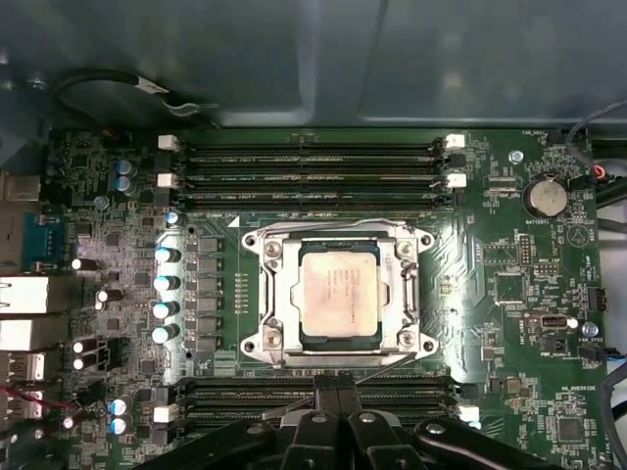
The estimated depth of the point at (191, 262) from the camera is 0.207 m.
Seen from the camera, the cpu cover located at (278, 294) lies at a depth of 0.201 m.
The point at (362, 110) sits 0.198 m from the camera.
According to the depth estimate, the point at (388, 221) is 0.205 m from the camera.
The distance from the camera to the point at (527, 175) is 0.213 m.
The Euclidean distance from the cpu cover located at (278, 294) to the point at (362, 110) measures 0.104 m.
